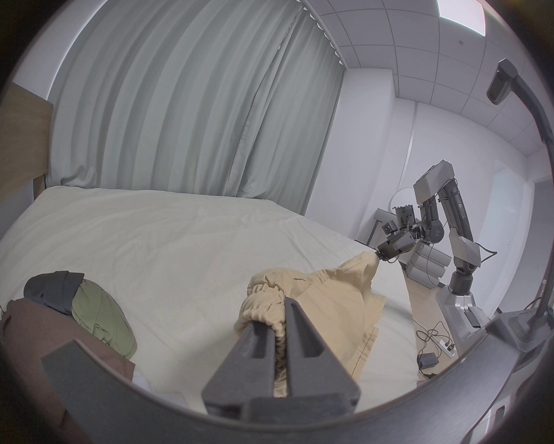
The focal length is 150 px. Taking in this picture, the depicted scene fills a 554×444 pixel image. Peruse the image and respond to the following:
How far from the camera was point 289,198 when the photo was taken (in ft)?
6.528

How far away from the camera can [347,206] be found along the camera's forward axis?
2006mm

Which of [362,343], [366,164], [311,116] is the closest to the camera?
[362,343]

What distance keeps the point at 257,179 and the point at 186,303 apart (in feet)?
4.538

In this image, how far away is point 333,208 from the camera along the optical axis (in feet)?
6.892

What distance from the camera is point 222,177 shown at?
1.252 meters

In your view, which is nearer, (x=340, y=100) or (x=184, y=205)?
(x=184, y=205)

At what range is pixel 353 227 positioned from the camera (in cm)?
207.9

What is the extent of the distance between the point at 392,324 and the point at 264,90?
1.684 meters

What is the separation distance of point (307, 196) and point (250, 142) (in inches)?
50.25

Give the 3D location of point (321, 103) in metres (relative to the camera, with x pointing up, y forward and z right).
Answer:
(1.570, 1.622, 0.586)

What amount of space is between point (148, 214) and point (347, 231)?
2186mm

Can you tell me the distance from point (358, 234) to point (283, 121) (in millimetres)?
2102

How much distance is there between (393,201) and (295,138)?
1866 millimetres

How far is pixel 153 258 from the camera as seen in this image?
0.312 metres

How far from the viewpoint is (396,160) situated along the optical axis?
1.957 metres

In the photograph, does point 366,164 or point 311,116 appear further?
point 366,164

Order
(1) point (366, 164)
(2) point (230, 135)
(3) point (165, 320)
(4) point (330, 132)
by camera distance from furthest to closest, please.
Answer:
(4) point (330, 132), (1) point (366, 164), (2) point (230, 135), (3) point (165, 320)

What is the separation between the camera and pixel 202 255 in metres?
0.406

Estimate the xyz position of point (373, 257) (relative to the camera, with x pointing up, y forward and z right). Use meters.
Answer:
(-0.089, 0.328, 0.241)

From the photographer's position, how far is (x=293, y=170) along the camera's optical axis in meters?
1.825

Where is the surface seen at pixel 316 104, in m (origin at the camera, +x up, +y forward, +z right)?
(1.514, 1.578, 0.515)

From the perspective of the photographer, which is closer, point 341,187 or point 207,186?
point 207,186
